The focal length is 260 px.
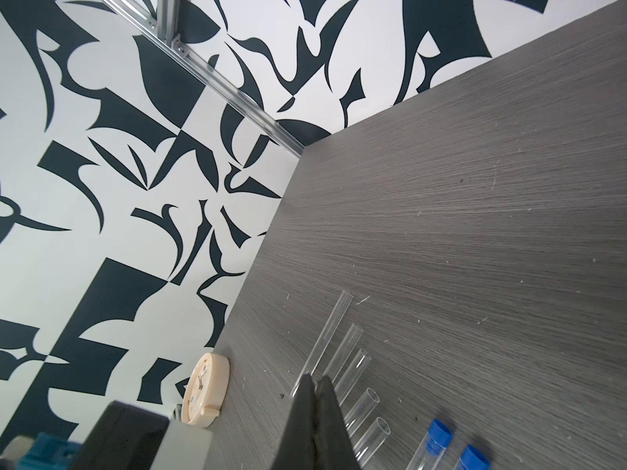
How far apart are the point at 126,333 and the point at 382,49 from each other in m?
0.768

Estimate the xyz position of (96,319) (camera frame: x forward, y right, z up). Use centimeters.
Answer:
(59.7, -47.4, -17.4)

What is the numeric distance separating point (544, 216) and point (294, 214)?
1.634 feet

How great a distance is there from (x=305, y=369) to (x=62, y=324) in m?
0.548

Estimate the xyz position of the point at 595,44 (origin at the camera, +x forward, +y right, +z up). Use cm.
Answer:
(24.5, 27.7, 17.4)

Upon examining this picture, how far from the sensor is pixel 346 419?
0.280 m

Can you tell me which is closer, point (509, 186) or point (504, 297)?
point (504, 297)

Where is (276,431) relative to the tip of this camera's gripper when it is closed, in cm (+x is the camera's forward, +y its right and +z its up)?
(27.2, -5.5, -20.3)

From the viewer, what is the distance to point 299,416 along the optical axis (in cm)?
7.1

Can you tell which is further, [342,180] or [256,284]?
[256,284]

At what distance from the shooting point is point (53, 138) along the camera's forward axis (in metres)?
0.553

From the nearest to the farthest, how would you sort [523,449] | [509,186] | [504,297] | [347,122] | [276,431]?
[523,449], [504,297], [509,186], [276,431], [347,122]

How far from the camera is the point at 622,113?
20.2 centimetres

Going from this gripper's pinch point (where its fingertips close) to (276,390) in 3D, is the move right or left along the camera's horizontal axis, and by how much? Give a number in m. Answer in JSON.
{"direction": "left", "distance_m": 0.061}

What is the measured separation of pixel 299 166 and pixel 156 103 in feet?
1.209

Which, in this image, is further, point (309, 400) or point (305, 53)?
point (305, 53)

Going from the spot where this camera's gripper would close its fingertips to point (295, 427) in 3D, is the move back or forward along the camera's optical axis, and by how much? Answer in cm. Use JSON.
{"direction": "back", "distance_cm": 2.7}

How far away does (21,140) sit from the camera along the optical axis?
1.745ft

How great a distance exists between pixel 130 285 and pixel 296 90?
0.571 metres

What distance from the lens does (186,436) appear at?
11.5cm

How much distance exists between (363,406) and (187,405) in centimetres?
62.7

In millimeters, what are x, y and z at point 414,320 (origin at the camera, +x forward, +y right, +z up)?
(270, 106, -83)

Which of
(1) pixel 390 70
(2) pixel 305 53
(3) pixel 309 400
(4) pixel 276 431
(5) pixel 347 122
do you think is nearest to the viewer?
(3) pixel 309 400

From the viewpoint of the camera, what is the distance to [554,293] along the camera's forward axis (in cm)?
18.8

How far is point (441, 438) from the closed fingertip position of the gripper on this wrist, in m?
0.167

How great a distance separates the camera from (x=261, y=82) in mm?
655

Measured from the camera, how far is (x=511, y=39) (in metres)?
0.339
